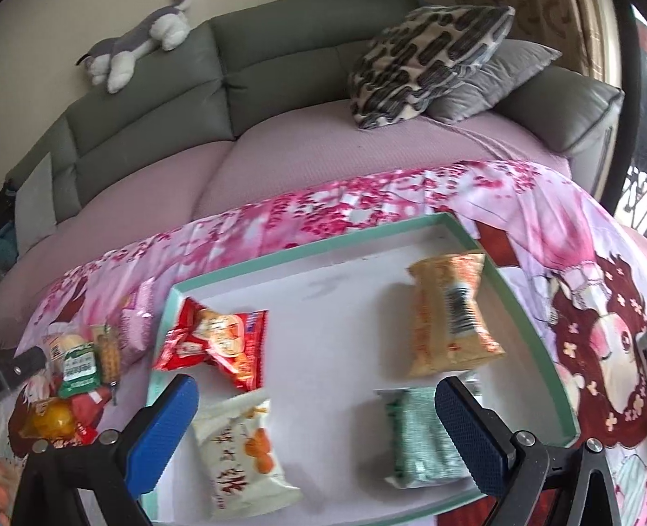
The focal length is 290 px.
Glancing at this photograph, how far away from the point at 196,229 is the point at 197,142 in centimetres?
64.2

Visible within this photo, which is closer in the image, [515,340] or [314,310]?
[515,340]

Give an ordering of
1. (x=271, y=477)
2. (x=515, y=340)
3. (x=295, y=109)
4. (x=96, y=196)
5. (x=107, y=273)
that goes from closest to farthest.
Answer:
(x=271, y=477)
(x=515, y=340)
(x=107, y=273)
(x=295, y=109)
(x=96, y=196)

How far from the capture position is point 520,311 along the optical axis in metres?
0.170

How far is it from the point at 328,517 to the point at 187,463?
0.114 m

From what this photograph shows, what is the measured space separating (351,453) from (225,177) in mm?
517

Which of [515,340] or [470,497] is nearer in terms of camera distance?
[470,497]

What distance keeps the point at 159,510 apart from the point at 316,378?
0.532 feet

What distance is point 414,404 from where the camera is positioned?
0.466ft

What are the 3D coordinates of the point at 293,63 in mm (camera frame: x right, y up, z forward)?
(-92, 664, 773)

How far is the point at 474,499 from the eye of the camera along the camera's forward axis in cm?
9.6

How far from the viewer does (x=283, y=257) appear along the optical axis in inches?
10.59

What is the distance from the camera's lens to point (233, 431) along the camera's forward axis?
0.518 ft

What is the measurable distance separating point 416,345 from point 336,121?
534mm

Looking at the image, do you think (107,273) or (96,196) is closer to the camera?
(107,273)

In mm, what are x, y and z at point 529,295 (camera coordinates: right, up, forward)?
(183, -24, 204)

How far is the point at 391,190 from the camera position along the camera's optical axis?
355 mm

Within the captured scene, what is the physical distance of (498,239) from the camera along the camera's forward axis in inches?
10.26

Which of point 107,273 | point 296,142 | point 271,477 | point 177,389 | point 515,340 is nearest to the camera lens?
point 177,389

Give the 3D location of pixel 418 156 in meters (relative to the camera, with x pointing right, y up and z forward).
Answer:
(0.151, 0.172, 0.417)

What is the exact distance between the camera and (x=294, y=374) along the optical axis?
0.202 m

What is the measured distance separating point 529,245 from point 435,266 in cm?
14.3

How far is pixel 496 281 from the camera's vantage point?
0.197 m
